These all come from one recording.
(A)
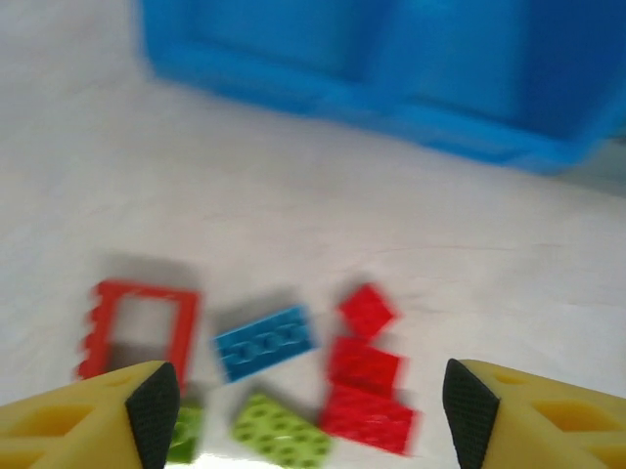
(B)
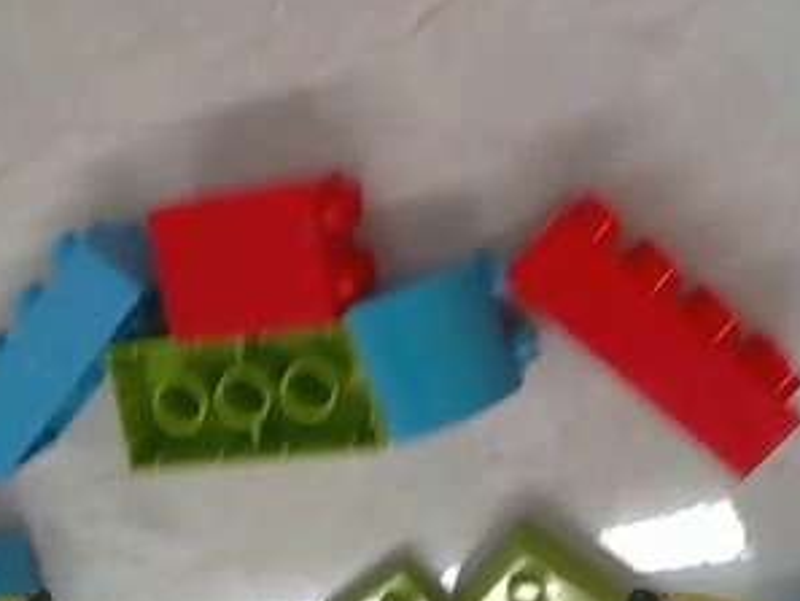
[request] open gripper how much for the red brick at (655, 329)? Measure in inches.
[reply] 1.0 inches
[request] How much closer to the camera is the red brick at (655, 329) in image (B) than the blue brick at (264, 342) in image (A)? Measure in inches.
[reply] 1.6 inches
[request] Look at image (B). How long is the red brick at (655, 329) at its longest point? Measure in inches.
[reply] 2.5 inches
